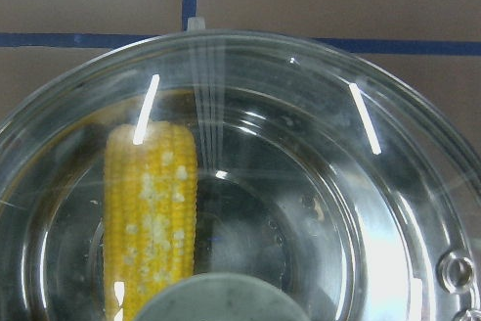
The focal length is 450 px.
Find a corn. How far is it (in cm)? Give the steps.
Pixel: (150, 175)
Opposite edges: (104, 242), (194, 242)
Size in pixels = 194 - 104 = 90 px
Physical size ≈ 4.7 cm
Distance = focal length · physical size / size in pixels = 450 · 4.7 / 90 = 23.5 cm
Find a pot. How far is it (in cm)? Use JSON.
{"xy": [291, 211], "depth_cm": 26.0}
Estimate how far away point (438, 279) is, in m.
0.207
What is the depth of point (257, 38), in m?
0.189
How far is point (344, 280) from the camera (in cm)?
25.0
